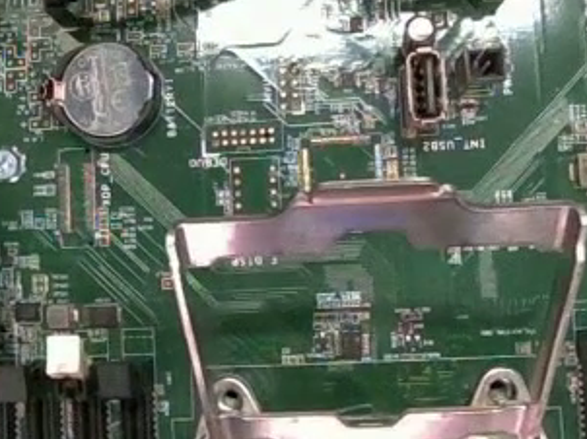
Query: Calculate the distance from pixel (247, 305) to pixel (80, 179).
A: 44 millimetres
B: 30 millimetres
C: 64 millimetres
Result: A
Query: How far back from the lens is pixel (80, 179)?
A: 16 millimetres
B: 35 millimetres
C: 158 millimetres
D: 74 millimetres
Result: C
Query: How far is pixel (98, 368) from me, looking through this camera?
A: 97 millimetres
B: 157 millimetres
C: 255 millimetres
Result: B
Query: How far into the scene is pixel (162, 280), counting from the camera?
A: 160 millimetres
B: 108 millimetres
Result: A
